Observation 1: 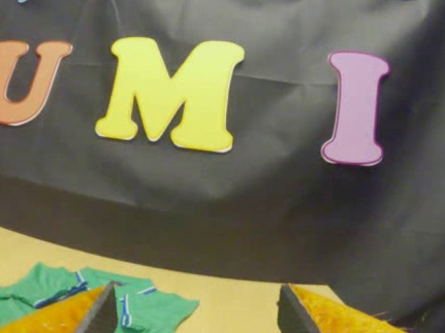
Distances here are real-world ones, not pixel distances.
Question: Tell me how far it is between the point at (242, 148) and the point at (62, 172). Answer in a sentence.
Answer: As the crow flies, the point at (242, 148) to the point at (62, 172) is 18.1 inches.

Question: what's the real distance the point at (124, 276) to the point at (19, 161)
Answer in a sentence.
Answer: Measured point to point, the point at (124, 276) and the point at (19, 161) are 17.7 inches apart.

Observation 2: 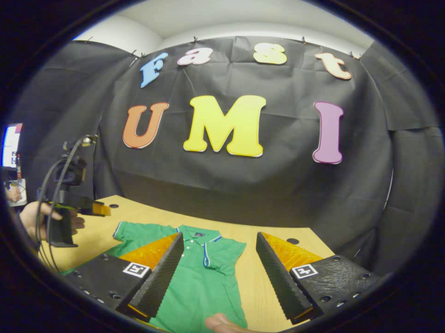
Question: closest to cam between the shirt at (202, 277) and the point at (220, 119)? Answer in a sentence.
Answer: Depth-wise, of the shirt at (202, 277) and the point at (220, 119), the nearer is the shirt at (202, 277).

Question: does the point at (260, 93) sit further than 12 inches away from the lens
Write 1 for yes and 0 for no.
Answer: 1

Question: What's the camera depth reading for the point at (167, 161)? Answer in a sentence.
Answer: In camera coordinates, the point at (167, 161) has a depth of 25.8 inches.

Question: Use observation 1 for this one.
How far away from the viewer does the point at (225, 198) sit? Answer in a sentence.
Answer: From the lens, the point at (225, 198) is about 29.9 inches away.

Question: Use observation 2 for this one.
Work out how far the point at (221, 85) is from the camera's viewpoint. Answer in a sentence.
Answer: From where the picture was taken, the point at (221, 85) is about 24.9 inches away.

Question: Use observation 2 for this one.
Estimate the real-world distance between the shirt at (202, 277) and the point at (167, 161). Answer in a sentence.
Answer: The 3D distance between the shirt at (202, 277) and the point at (167, 161) comes to 21.9 inches.

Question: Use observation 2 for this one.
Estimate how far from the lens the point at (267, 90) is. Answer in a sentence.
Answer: Judging by eye, the point at (267, 90) is 22.9 inches from the camera.

